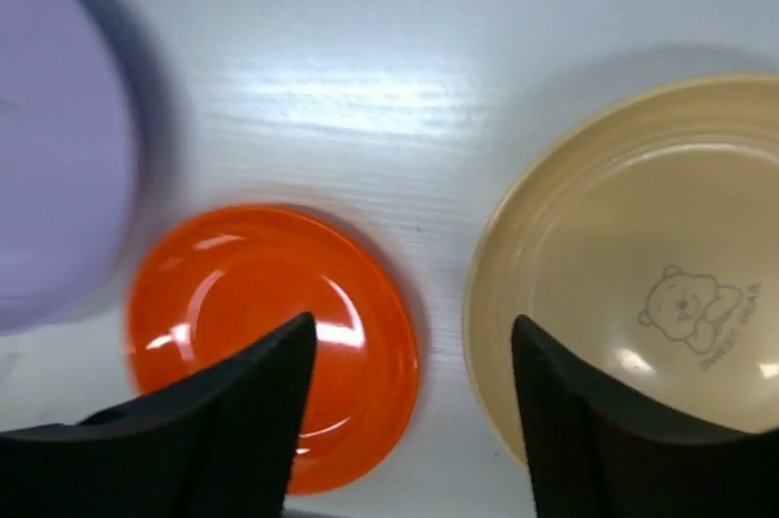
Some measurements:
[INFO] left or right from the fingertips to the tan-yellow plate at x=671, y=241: right
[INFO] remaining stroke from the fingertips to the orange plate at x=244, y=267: 0.077 metres
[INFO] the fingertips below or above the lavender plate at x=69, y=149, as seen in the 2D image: below
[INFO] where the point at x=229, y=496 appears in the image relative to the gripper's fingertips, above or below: below
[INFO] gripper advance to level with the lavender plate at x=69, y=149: 0.125 metres
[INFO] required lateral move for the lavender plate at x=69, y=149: left
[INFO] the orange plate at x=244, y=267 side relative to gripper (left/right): left
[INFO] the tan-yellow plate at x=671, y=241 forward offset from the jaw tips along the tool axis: 0.072 metres
